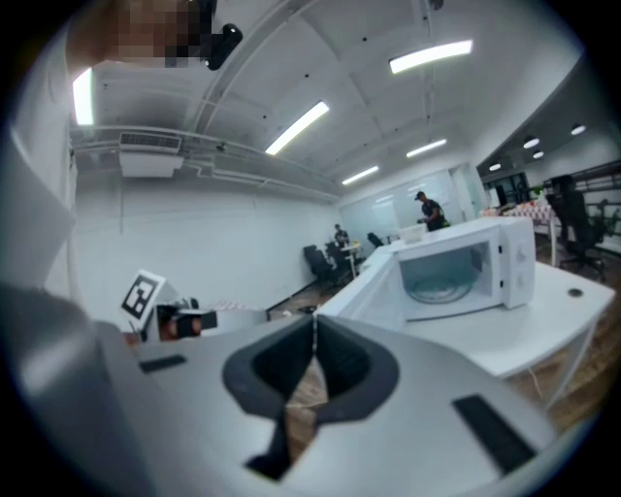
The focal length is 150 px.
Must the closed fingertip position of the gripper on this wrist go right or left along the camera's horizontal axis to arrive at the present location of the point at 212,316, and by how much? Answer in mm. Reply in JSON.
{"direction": "left", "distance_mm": 104}

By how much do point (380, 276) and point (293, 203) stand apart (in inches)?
173.07

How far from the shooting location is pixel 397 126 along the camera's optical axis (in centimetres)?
330.8

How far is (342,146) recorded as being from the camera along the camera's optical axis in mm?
4046

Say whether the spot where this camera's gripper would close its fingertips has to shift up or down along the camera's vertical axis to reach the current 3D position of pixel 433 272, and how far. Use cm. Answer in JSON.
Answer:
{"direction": "down", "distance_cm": 7.1}

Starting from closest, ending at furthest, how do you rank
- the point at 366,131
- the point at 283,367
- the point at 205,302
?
the point at 283,367 → the point at 205,302 → the point at 366,131

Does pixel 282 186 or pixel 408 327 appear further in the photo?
pixel 282 186

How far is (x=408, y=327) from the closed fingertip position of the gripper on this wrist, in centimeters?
48.5

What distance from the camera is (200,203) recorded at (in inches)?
94.35

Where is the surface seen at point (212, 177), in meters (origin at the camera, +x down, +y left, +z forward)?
(-1.268, 1.891, 2.271)

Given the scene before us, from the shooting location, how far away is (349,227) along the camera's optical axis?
6.11 m

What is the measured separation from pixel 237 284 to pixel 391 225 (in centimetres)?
527.5

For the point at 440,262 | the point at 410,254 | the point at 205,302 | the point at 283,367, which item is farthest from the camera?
the point at 205,302

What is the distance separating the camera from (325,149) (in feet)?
13.23

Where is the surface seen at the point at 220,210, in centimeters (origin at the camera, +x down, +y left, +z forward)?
(-72.4, 194.5, 270.1)

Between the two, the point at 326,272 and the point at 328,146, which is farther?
the point at 328,146

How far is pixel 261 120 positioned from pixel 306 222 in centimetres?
301.9

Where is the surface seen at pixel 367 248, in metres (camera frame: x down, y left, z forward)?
(0.166, -2.163, 5.751)

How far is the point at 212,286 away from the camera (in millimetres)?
2259

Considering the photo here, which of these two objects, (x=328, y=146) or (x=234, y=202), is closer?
(x=234, y=202)

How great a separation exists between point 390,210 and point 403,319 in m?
5.53

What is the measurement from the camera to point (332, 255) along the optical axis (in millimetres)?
3720

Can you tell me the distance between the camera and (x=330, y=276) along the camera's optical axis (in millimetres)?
3184

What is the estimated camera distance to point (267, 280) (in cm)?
314.8

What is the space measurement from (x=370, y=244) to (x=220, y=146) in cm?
556.1

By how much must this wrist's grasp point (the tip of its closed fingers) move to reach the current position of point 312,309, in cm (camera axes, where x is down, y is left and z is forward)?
(100.2, 1.3, 217.4)

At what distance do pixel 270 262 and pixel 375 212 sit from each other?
171.34 inches
